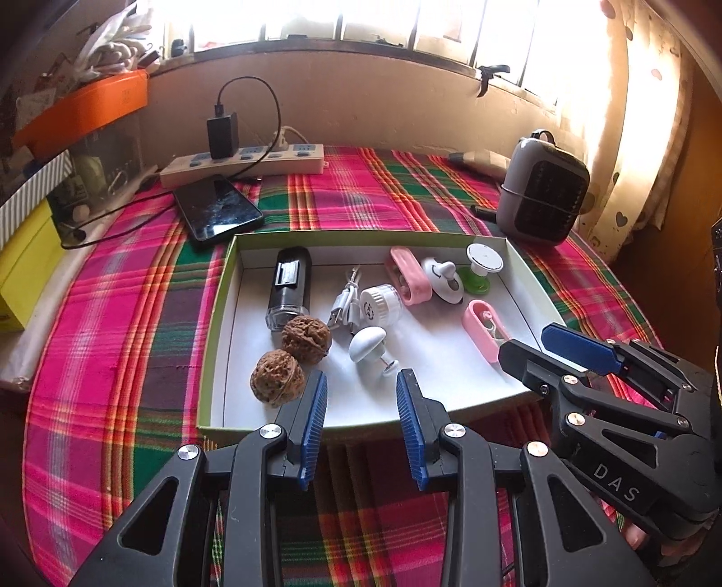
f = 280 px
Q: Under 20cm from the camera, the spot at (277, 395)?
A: yes
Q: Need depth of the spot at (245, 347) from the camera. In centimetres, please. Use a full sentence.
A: Relative to the camera, the spot at (245, 347) sits at a depth of 17.0cm.
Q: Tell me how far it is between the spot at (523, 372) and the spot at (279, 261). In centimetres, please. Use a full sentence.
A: The estimated distance from the spot at (279, 261) to the spot at (523, 372) is 17.7cm.
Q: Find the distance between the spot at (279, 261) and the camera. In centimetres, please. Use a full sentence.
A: The camera is separated from the spot at (279, 261) by 20.0cm.
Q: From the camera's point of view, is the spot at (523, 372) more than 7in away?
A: no
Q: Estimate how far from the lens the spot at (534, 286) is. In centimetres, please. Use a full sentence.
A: The range from the camera to the spot at (534, 286) is 20.4cm.
